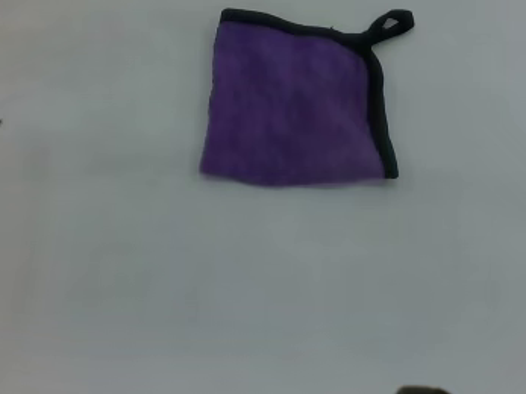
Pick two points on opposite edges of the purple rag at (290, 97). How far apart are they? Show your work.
Real size: about 10.6 cm
Opposite edges: (212, 97), (383, 98)
Size in the image = sqrt((383 - 212)^2 + (98 - 97)^2) = 171 px
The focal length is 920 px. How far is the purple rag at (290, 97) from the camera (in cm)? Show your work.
Depth = focal length * real size / size in the image = 920 * 10.6 / 171 = 57.0 cm
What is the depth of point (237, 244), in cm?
52.5
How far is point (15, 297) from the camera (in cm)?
50.9
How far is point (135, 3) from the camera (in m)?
0.617
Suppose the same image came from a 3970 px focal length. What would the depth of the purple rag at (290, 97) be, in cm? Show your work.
Depth = focal length * real size / size in the image = 3970 * 10.6 / 171 = 246.1 cm
